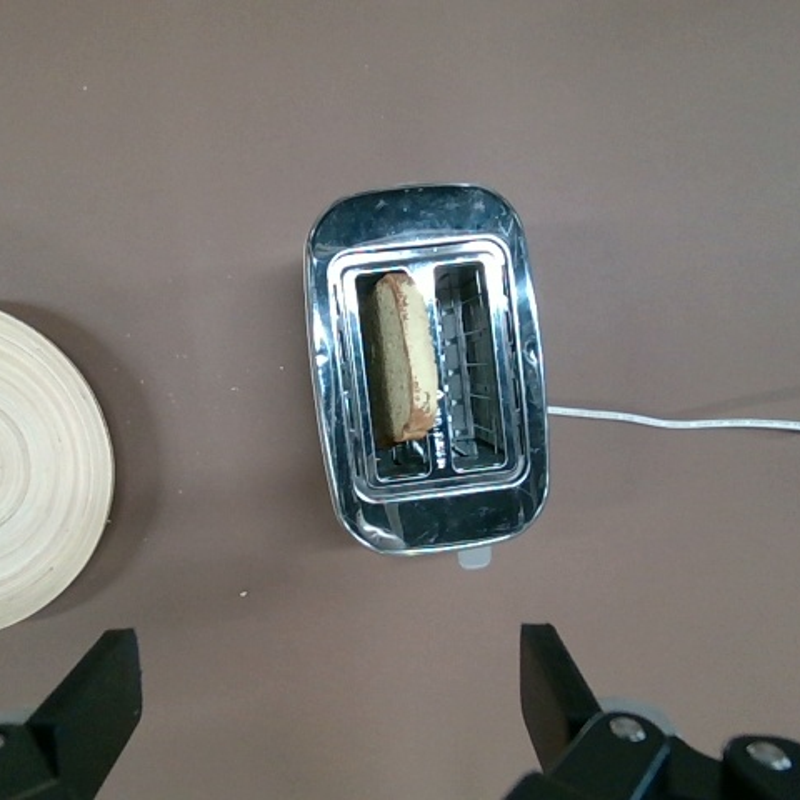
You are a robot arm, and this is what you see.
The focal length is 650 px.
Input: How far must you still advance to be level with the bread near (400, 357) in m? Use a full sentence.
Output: For the fingertips to be even with the bread near (400, 357), the arm must advance 0.257 m.
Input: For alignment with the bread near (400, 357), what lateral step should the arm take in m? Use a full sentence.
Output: The lateral offset of the bread near (400, 357) from the gripper fingertips is 0.030 m to the right.
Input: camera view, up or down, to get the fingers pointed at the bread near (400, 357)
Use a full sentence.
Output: In this camera frame, the fingers aim at the bread near (400, 357) once they move up.
